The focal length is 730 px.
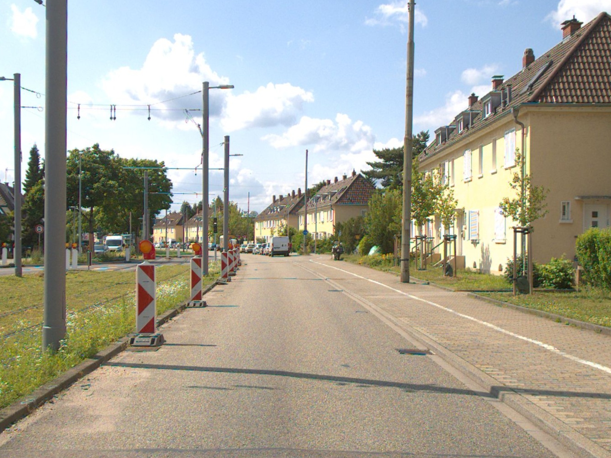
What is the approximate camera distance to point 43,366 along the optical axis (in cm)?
786

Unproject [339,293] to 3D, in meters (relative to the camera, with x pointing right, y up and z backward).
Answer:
(0.98, -1.80, -21.39)

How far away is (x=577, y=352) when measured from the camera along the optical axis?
10046 millimetres

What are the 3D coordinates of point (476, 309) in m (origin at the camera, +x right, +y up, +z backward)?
(3.77, -1.71, -16.23)

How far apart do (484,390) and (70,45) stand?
667 centimetres

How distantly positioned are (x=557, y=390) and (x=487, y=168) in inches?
1059

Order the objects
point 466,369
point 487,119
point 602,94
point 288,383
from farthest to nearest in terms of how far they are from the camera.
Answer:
point 487,119
point 602,94
point 466,369
point 288,383

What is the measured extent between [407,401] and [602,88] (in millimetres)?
24361

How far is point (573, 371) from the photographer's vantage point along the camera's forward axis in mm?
8484

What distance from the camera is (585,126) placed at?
2780cm

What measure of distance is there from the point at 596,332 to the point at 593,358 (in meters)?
2.97

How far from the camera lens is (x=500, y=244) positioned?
31.5 m

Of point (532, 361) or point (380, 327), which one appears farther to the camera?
point (380, 327)

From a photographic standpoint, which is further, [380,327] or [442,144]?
[442,144]

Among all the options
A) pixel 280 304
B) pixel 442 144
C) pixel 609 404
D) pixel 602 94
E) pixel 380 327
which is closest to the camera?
pixel 609 404

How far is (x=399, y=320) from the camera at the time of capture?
1399 centimetres

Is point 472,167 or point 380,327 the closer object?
point 380,327

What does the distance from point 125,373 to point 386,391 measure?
305cm

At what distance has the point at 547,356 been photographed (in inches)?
379

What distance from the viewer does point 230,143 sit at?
199ft

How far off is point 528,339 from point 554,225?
17.6m

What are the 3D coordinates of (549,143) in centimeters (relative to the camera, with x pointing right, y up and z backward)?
(918, 306, -2774)

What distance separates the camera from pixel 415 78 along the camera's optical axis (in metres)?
27.5
